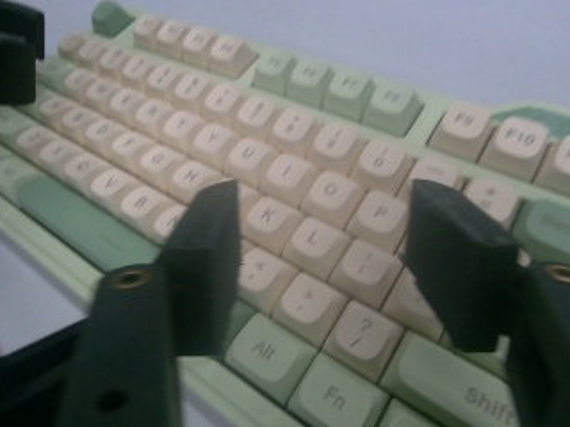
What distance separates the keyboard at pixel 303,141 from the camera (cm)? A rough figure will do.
Estimated at 15 cm.
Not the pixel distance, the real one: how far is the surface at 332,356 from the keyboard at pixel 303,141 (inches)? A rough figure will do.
I'd say 3 in.
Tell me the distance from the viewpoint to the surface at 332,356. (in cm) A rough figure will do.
Approximately 11 cm.
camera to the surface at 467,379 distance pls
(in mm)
About 97 mm from the camera.
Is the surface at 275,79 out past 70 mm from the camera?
yes
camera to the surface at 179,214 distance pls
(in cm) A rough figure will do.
14 cm.
